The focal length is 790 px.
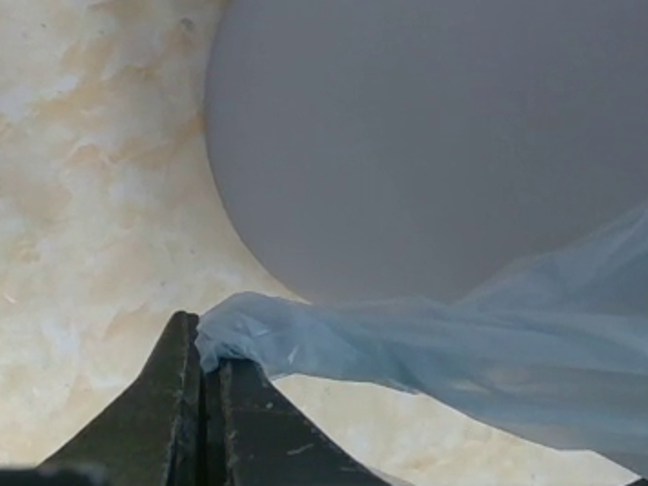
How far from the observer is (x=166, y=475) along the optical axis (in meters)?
0.076

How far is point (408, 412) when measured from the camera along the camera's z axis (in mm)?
395

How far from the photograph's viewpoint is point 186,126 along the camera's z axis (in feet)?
1.060

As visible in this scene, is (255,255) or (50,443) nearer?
(50,443)

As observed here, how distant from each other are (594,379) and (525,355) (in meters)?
0.012

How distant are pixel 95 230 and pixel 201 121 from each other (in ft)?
0.209

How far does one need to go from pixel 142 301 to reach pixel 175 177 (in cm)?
5.3

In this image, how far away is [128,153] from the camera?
0.311 meters

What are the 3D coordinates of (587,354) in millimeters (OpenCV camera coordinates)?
(45, 19, 145)

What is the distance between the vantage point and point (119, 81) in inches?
12.06

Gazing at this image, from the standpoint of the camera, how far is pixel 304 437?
0.089m

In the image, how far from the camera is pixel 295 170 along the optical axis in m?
0.267

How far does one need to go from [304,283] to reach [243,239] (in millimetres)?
42

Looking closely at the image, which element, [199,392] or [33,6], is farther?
[33,6]

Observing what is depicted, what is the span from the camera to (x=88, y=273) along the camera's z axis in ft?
1.011

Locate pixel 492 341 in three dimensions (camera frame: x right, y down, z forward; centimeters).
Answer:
(3.0, 1.8, 15.2)
